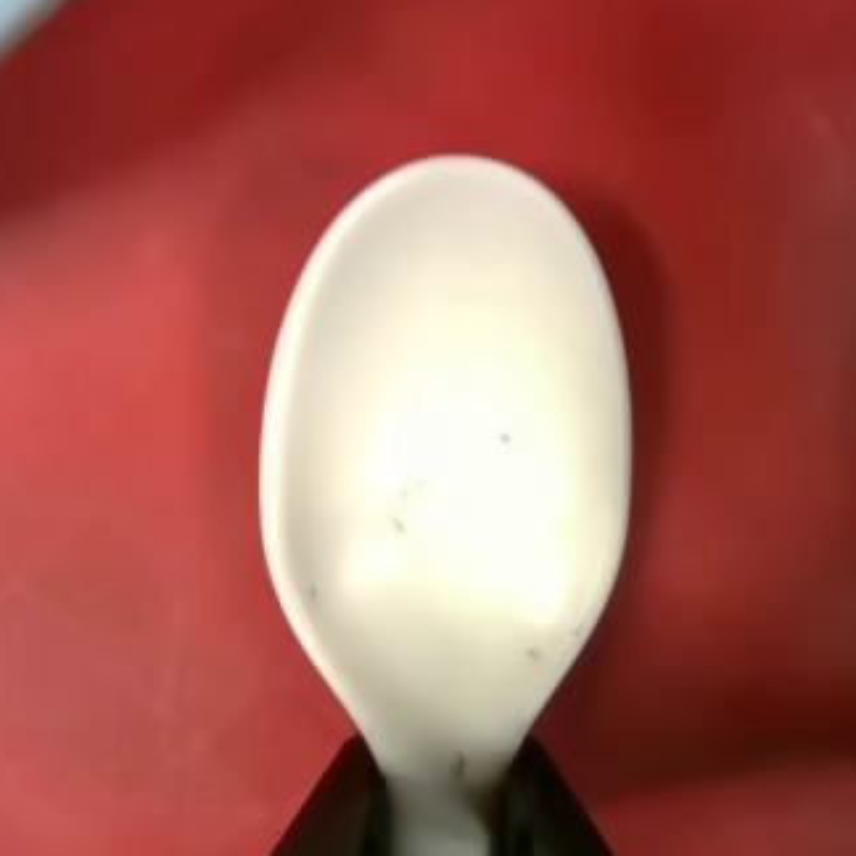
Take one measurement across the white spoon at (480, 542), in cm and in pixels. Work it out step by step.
True size ≈ 3.3 cm
Edges: (265, 542), (622, 542)
Size in pixels = 622 − 265 = 357 px
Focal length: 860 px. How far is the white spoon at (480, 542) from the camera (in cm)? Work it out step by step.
Depth = focal length × true size ÷ size in pixels = 860 × 3.3 ÷ 357 = 7.9 cm
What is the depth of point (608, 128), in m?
0.071
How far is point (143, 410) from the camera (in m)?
0.079
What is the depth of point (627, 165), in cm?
7.2
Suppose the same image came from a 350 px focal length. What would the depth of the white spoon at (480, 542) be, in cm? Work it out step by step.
Depth = focal length × true size ÷ size in pixels = 350 × 3.3 ÷ 357 = 3.2 cm
